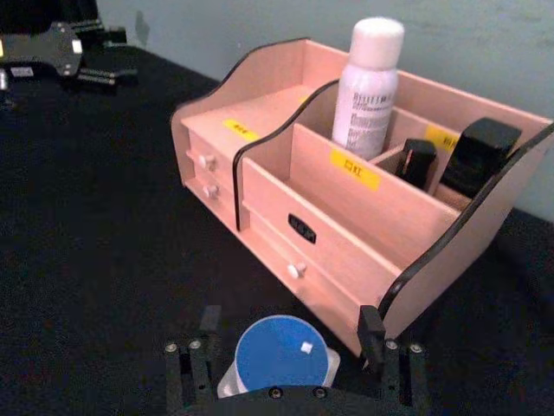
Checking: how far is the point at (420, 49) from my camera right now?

Approx. 38.7 cm.

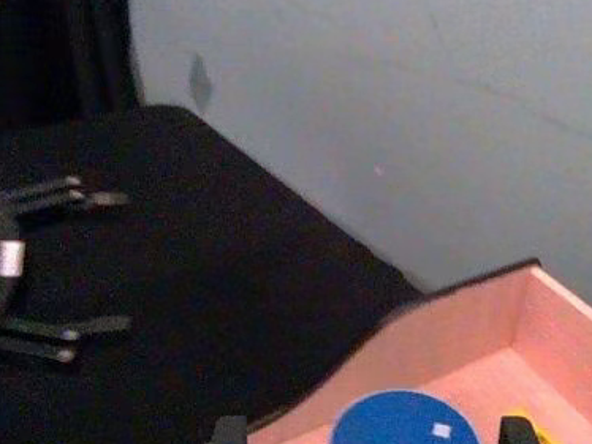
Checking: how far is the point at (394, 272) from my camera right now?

Approx. 52.2 cm.

